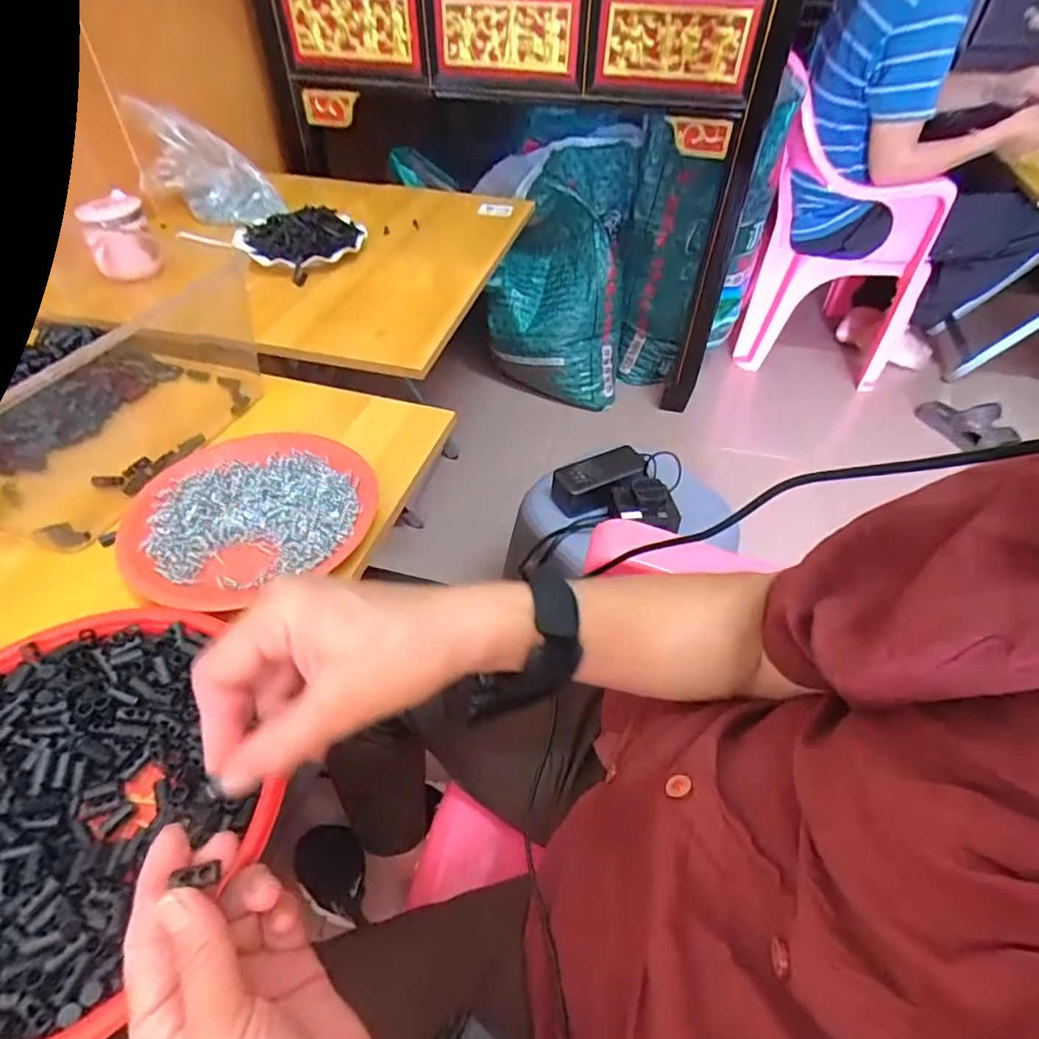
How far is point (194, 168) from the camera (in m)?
0.865
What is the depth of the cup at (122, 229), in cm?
75.0
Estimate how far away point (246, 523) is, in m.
0.456
